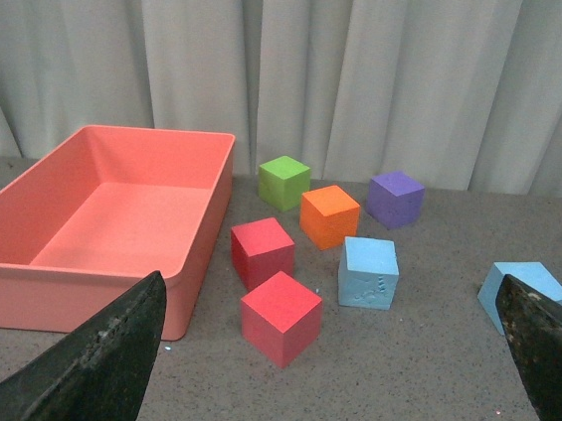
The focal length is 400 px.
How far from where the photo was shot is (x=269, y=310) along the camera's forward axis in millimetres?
383

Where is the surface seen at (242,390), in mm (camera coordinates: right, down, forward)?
(-37, 170, 373)

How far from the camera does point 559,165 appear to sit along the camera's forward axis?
69.6 cm

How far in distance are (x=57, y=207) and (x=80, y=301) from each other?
0.770ft

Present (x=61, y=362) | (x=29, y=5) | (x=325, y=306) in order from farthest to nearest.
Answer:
(x=29, y=5) → (x=325, y=306) → (x=61, y=362)

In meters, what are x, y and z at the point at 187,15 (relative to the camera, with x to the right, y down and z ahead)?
(-0.140, -0.293, 0.597)

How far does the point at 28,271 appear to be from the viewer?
0.361 metres

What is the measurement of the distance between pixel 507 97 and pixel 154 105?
23.14 inches

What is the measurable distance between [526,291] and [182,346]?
382 millimetres

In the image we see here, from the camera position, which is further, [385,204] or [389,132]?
[389,132]

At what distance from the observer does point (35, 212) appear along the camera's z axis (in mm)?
516

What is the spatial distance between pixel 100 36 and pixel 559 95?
719 mm

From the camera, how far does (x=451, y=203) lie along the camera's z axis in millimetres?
685

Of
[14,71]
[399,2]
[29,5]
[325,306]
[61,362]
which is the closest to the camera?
[61,362]

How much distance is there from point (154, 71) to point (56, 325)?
1.368 ft

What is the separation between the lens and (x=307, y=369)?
1.296ft

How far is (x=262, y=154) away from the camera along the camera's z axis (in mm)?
706

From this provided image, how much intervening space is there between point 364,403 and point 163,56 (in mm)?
567

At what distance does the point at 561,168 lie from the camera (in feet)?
2.293

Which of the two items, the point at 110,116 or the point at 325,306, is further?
the point at 110,116

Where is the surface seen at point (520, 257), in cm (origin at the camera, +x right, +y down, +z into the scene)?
(34.7, 6.8, 56.2)

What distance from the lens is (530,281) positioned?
1.420ft

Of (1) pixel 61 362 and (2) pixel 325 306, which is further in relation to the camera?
(2) pixel 325 306
